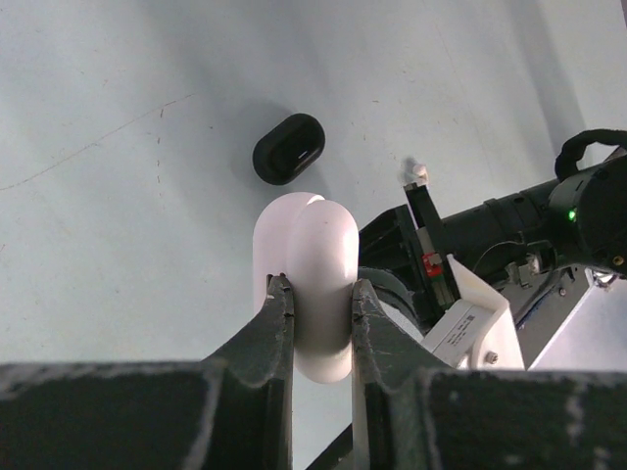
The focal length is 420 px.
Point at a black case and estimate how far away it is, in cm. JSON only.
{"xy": [289, 149], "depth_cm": 32.3}
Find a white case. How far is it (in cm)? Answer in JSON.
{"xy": [308, 235], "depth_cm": 13.2}
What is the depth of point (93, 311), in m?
0.270
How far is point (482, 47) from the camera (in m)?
0.481
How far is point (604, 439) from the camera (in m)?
0.030
